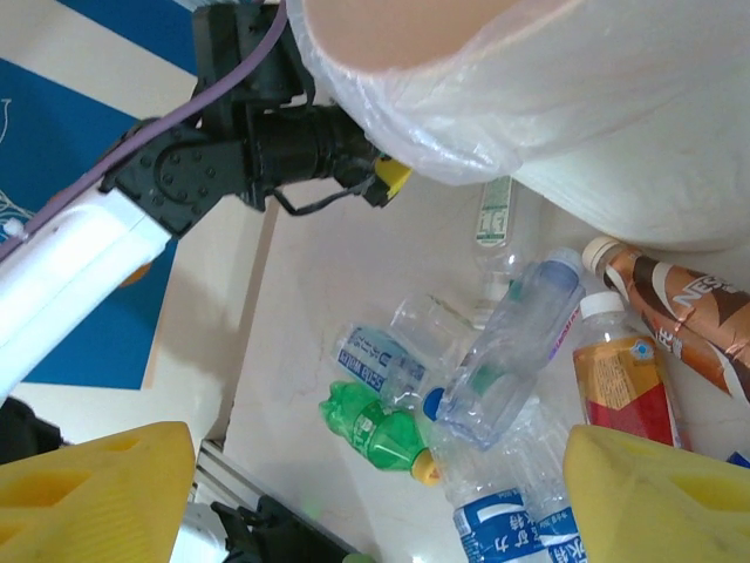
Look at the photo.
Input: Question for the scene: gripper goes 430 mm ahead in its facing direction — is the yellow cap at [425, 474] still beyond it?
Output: No.
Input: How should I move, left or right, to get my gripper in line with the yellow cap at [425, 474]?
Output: Right.
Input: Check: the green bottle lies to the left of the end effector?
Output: No.
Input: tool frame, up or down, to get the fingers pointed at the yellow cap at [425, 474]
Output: Down.
